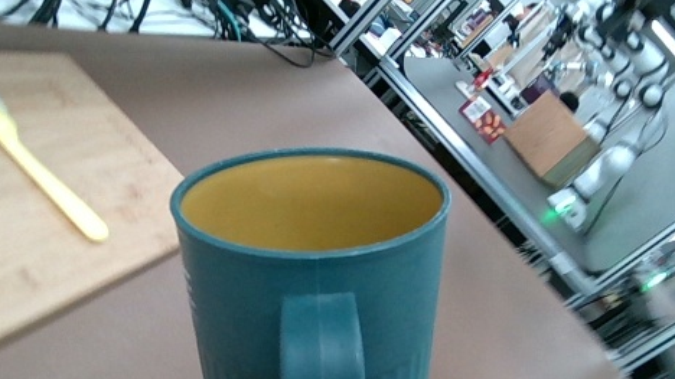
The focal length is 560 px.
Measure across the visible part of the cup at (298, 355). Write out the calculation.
Actual size: about 6.7 cm
Opposite edges: (203, 374), (432, 330)
Size in pixels = sqrt((432 - 203)^2 + (374 - 330)^2) = 233 px
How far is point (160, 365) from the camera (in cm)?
43.0
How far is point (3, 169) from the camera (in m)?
0.422
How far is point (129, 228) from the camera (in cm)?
47.9
